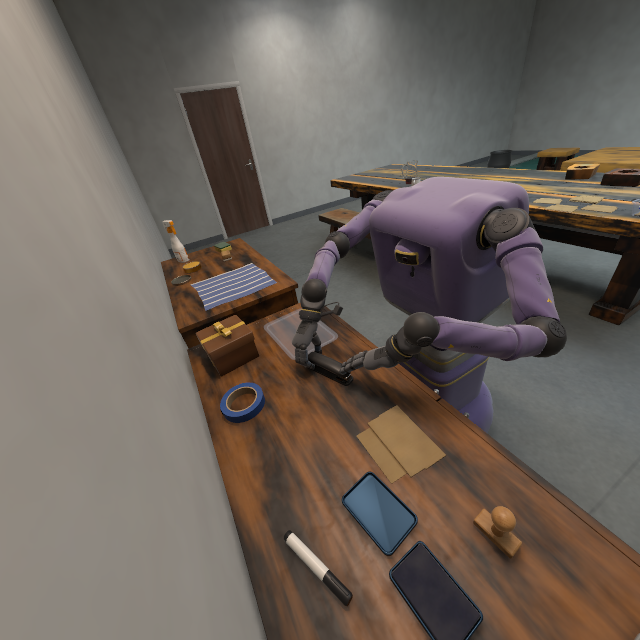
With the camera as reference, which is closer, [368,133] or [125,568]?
[125,568]

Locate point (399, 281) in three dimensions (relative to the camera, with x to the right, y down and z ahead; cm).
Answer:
(30.5, -14.8, 110.7)

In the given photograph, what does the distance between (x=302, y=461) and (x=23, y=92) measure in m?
0.78

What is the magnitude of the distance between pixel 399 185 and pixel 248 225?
2.92 m

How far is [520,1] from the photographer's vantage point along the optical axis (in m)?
5.76

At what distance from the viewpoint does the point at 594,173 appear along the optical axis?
230.0 cm

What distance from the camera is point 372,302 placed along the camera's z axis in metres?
2.65

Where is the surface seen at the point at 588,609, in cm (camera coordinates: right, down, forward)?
(36.3, 39.1, 38.9)

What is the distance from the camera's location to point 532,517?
18.92 inches

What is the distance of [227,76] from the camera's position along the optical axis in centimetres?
402.5

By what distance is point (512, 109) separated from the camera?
691.5cm

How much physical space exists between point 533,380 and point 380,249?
4.419 feet

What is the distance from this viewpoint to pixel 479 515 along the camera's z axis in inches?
18.87

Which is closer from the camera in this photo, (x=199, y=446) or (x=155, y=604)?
(x=155, y=604)

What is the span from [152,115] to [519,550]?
5.21 m

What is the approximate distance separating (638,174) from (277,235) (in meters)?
3.98

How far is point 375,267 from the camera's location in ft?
10.59

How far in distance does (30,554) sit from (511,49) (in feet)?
30.87

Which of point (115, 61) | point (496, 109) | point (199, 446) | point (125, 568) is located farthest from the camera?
point (496, 109)

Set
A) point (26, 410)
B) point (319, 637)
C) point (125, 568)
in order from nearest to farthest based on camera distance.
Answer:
1. point (26, 410)
2. point (125, 568)
3. point (319, 637)

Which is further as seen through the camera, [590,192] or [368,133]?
[368,133]

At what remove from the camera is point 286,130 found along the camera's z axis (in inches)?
184.73

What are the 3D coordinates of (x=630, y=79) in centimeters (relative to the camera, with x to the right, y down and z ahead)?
(567.7, -439.8, 527.2)
